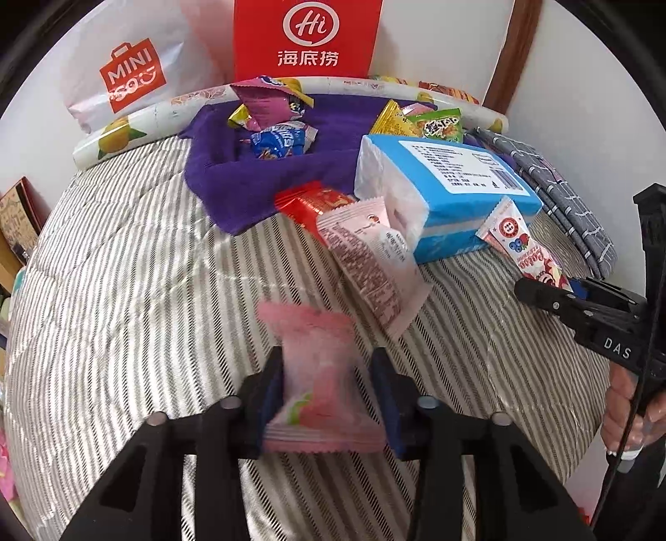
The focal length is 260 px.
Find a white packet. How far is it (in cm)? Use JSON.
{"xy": [373, 256], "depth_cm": 13.6}
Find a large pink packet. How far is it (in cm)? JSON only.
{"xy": [322, 415], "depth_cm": 9.4}
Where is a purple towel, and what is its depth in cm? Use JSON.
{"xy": [237, 187], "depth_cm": 15.3}
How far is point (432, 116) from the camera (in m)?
0.234
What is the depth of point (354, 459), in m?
0.102
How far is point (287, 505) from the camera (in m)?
0.085
